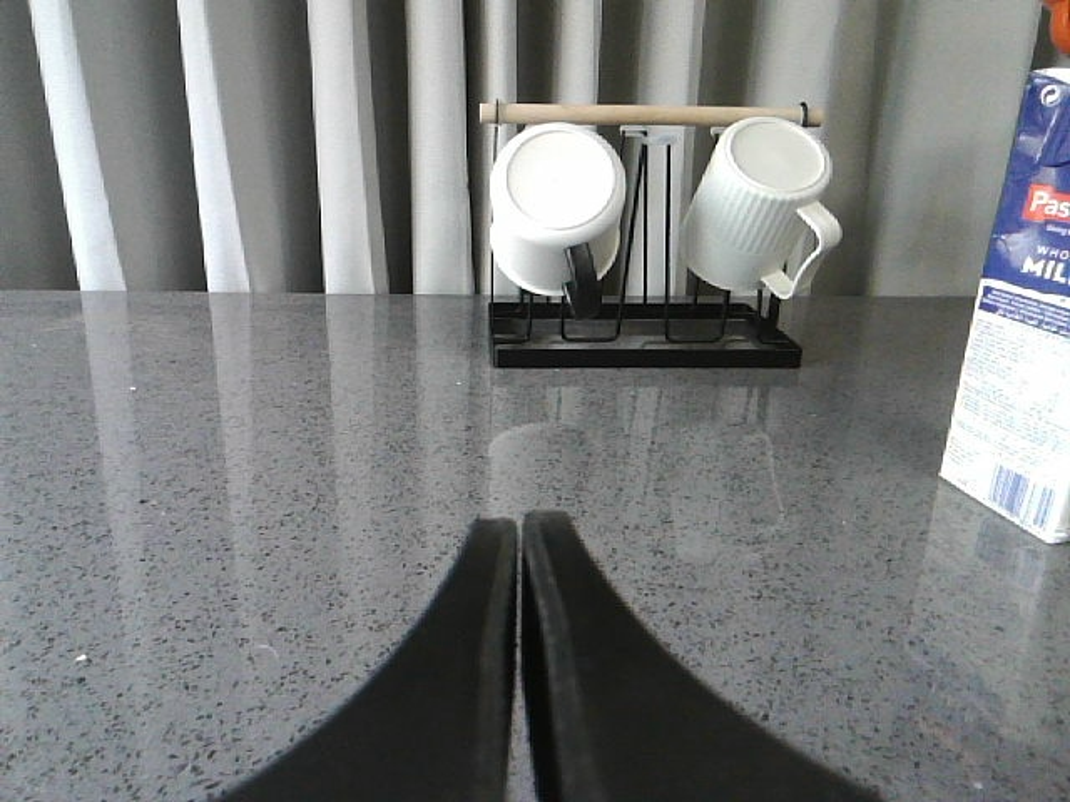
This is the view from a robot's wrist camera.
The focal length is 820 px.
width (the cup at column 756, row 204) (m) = 0.099
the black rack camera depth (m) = 0.667
